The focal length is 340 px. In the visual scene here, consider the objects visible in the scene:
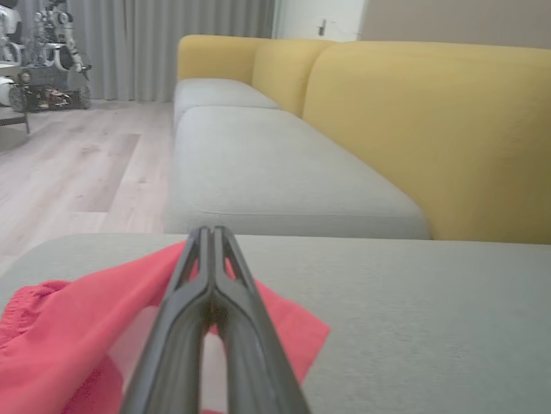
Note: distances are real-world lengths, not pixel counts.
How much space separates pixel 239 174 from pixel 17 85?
2.928m

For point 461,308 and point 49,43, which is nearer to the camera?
point 461,308

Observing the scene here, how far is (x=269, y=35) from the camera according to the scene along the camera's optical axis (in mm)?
3689

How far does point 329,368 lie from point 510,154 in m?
0.617

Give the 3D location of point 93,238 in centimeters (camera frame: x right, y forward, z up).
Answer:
(-28.2, 49.1, -4.9)

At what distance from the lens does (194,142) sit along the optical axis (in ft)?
3.483

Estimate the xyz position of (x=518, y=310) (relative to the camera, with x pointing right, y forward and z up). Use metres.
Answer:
(0.284, 0.452, -0.123)

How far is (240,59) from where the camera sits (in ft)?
9.284

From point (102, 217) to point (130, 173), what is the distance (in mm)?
503

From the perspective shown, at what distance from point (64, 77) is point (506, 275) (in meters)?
3.534

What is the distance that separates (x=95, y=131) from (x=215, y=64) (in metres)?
1.171

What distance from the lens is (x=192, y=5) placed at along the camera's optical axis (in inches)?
132.67

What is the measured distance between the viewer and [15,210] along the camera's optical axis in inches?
46.63

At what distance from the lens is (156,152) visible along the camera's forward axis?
203.1 cm

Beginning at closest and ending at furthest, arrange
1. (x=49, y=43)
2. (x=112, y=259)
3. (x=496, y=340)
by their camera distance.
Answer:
(x=496, y=340), (x=112, y=259), (x=49, y=43)

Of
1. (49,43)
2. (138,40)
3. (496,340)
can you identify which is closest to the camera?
(496,340)

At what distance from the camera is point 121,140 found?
2.190m

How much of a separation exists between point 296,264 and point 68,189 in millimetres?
1359

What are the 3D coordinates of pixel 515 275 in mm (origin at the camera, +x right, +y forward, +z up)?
(330, 533, -96)

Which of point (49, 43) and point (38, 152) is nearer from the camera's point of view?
point (38, 152)

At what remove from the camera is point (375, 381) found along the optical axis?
325mm

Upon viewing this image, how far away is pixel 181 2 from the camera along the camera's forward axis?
3.331 metres

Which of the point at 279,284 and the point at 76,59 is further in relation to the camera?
the point at 76,59
